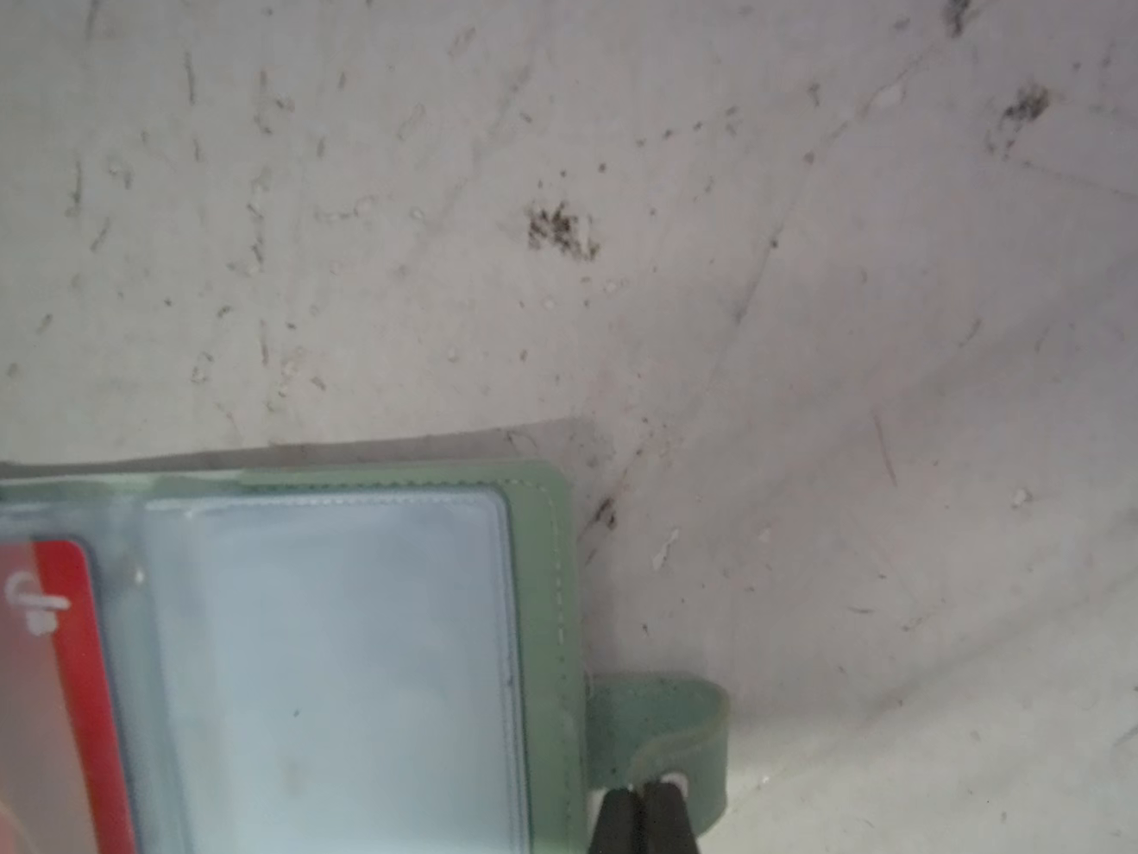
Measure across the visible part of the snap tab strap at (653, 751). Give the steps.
Physical size ≈ 2.9 cm
Edges: (588, 750), (727, 754)
Size in the image = √((727 - 588)² + (754 - 750)²) = 139 px
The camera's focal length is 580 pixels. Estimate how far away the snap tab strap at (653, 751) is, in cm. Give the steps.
Distance = focal length · physical size / size in the image = 580 · 2.9 / 139 = 12.1 cm
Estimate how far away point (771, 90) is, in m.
0.105
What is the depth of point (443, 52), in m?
0.100
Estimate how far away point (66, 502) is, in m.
0.104
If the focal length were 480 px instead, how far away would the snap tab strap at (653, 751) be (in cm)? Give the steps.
Distance = focal length · physical size / size in the image = 480 · 2.9 / 139 = 10.0 cm
